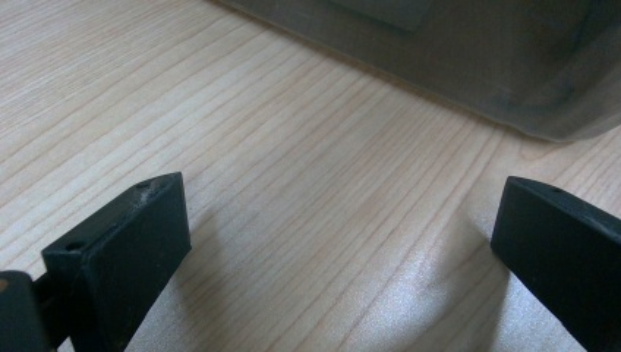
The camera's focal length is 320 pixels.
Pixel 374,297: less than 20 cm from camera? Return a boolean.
True
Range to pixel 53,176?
Approximately 10.5 cm.
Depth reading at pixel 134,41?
Close to 13.2 cm.
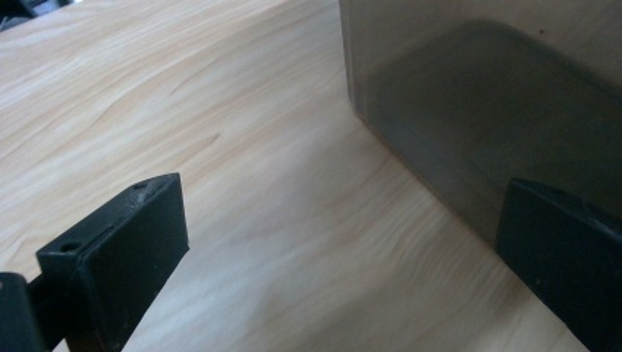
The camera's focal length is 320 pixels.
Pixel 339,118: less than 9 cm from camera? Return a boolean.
False
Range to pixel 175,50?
Approximately 21.2 cm.
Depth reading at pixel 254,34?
Close to 21.5 cm.
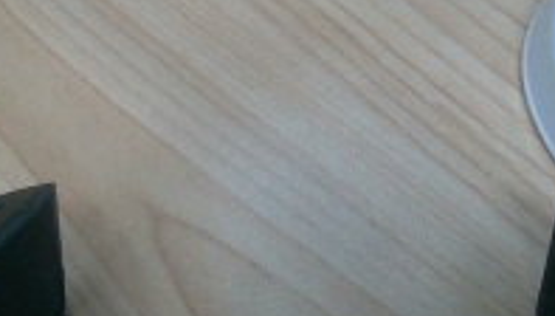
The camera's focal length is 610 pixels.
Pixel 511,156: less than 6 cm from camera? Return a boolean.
False
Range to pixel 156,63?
Approximately 12.6 cm.
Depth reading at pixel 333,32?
Close to 13.2 cm.
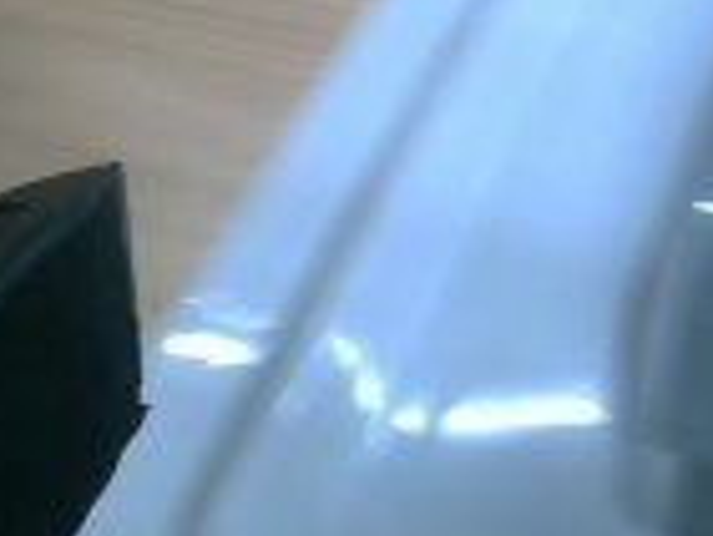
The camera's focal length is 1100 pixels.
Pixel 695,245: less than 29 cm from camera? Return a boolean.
True
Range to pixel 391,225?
Approximately 17.5 cm.
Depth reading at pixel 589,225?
Close to 16.9 cm.
